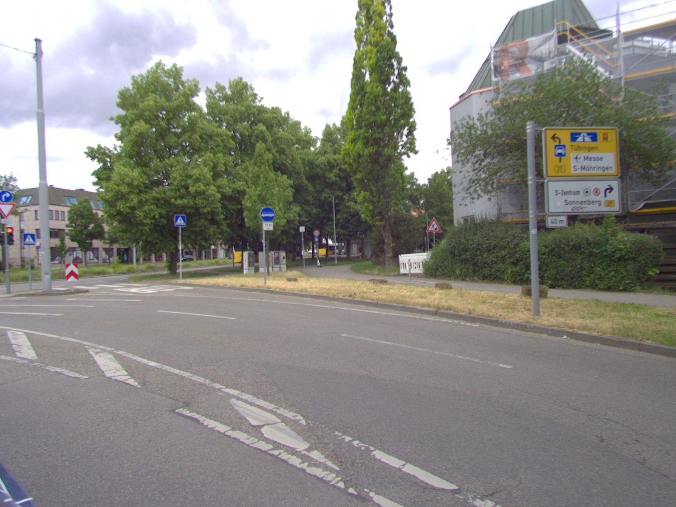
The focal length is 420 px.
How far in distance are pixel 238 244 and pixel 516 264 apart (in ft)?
80.9

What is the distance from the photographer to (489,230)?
57.4ft

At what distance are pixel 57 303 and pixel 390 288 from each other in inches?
464

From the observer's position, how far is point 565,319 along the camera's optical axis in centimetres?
781

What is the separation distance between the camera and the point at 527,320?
8078 mm

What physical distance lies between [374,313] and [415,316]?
1.10m

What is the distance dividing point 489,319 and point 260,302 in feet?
21.8

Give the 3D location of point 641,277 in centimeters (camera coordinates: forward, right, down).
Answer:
(1353, 948, 73)

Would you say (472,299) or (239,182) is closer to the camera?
(472,299)

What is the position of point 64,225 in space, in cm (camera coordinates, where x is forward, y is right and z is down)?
(7786, -5122, -506)

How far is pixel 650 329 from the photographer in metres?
6.80

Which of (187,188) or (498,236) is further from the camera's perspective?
(187,188)

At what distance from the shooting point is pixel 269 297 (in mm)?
13923

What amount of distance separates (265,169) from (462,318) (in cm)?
1719

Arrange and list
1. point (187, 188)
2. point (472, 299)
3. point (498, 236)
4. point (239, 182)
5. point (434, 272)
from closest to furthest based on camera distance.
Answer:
point (472, 299)
point (498, 236)
point (434, 272)
point (187, 188)
point (239, 182)

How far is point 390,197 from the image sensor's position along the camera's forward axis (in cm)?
2526

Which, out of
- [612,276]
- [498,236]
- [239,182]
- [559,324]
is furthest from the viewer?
[239,182]

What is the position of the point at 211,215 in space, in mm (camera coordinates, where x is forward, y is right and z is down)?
(29351, -8871, -2611)

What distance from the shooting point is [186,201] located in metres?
25.9

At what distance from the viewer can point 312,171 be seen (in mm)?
47786

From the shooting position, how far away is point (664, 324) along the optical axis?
703cm

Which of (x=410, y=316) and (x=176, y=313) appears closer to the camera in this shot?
(x=410, y=316)

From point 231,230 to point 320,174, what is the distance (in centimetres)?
1149
